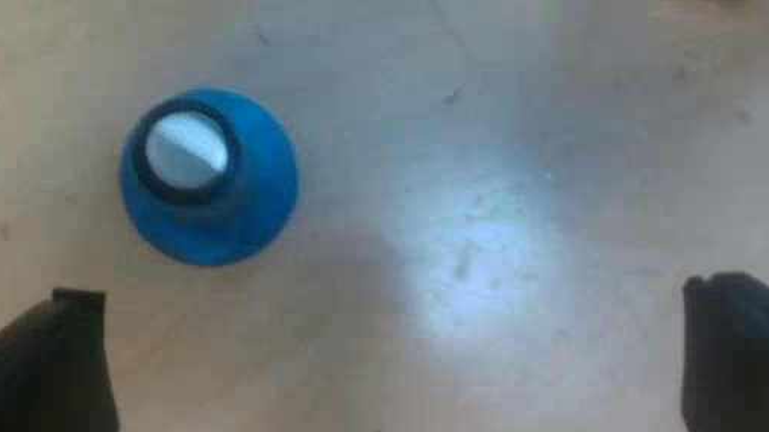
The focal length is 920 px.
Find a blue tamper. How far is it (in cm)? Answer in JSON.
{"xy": [210, 179], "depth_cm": 20.5}
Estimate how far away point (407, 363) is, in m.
0.271
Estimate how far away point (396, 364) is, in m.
0.270
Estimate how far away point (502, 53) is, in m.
0.289
